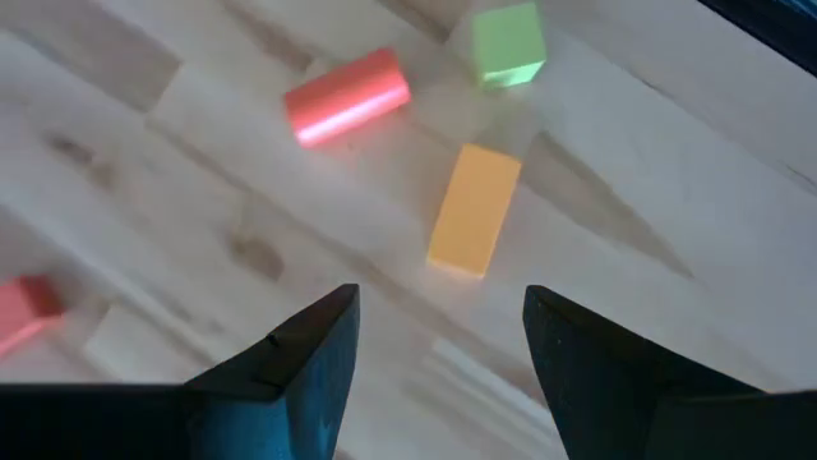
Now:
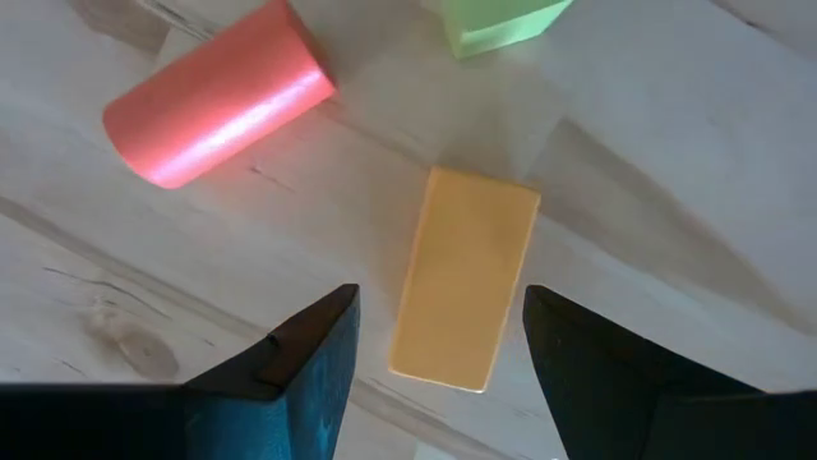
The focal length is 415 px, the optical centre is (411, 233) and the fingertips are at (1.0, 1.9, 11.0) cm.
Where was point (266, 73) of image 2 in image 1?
[377, 83]
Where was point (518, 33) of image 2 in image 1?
[516, 78]
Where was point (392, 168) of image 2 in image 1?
[436, 150]
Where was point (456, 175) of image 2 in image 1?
[476, 148]
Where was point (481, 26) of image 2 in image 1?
[495, 70]
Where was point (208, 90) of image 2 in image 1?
[341, 90]
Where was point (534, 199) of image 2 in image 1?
[518, 164]
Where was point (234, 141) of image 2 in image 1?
[351, 121]
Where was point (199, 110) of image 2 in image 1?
[334, 100]
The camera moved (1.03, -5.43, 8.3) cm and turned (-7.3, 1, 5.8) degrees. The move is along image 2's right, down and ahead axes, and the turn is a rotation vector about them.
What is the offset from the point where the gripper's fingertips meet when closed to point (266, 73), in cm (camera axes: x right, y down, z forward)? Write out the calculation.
Match in image 1: (377, 83)
Lens distortion: small
Without the rotation = (377, 83) rotated by (7.3, -1, -5.8) degrees = (349, 25)
Parallax in x = 349 − 266 = 83 px
Pixels from centre = 349 − 411 = -62 px
Depth = (focal length × move right − pixels from centre × move ahead) / parallax = (415 × 1.03 − (-62) × 8.3) / 83 = (427.45 − (-514.6)) / 83 = 942.05 / 83 = 11.3 cm
Right of the camera = (x − centre x) × depth / focal length = (266 − 411) × 11.3 / 415 = -3.9 cm
Down from the camera = (y − centre y) × depth / focal length = (73 − 233) × 11.3 / 415 = -4.4 cm
Offset = (right, down, depth) − fingertips = (-3.9, -4.4, 11.3) − (1.0, 1.9, 11.0) = (-4.9, -6.3, 0.3) cm
Is that point where the fingertips would close? no
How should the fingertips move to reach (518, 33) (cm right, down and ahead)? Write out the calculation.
Match in image 1: (516, 78)
Lens distortion: small
Without the rotation = (516, 78) rotated by (7.3, -1, -5.8) degrees = (495, 5)
Parallax in y = 5 − 33 = -28 px
Pixels from centre = 5 − 233 = -228 px
Depth = (focal length × move down − pixels from centre × move ahead) / parallax = (415 × (-5.43) − (-228) × 8.3) / (-28) = (-2253.45 − (-1892.4)) / (-28) = -361.05 / (-28) = 12.9 cm
Right of the camera = (x − centre x) × depth / focal length = (518 − 411) × 12.9 / 415 = 3.3 cm
Down from the camera = (y − centre y) × depth / focal length = (33 − 233) × 12.9 / 415 = -6.2 cm
Offset = (right, down, depth) − fingertips = (3.3, -6.2, 12.9) − (1.0, 1.9, 11.0) = (2.3, -8.1, 1.9) cm
Is that point where the fingertips would close? no
